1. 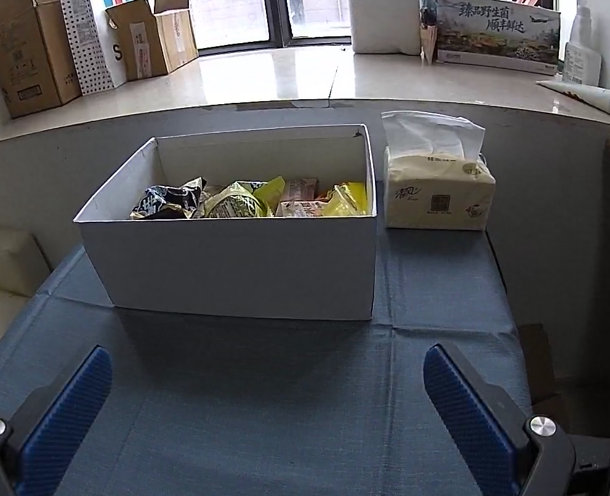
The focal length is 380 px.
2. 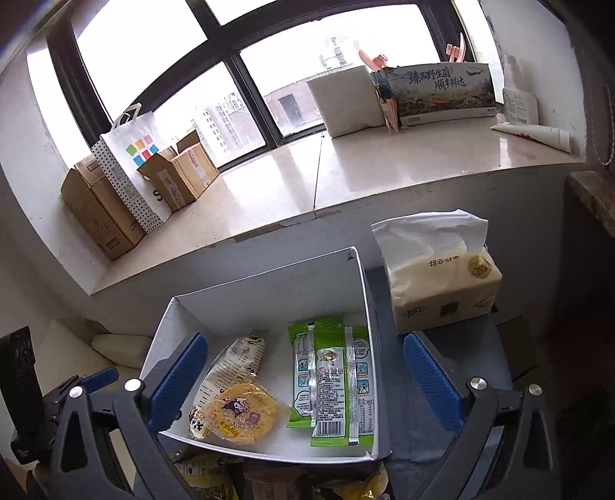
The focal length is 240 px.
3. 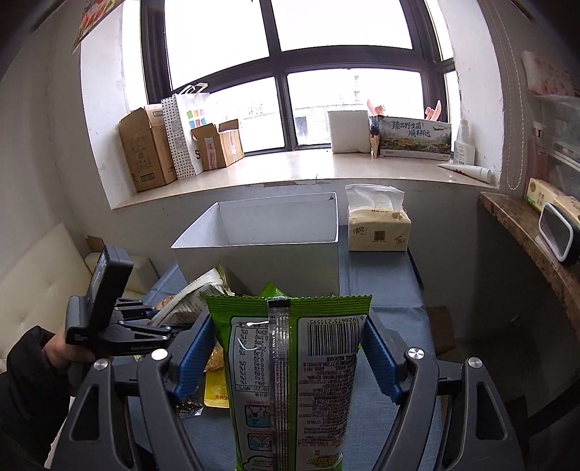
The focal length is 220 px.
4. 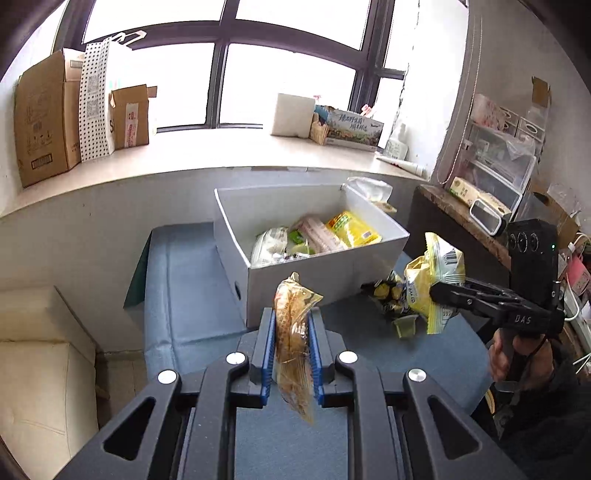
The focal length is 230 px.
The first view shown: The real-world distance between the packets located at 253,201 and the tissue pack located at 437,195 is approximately 219 mm.
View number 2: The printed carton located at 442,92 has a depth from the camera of 375 mm.
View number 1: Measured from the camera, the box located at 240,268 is 333 mm away.
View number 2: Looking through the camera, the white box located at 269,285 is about 295 mm away.
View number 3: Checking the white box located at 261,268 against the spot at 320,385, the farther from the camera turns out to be the white box located at 261,268.
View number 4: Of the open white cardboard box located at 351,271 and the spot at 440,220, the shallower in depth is the open white cardboard box located at 351,271.
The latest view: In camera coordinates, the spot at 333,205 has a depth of 509 mm.
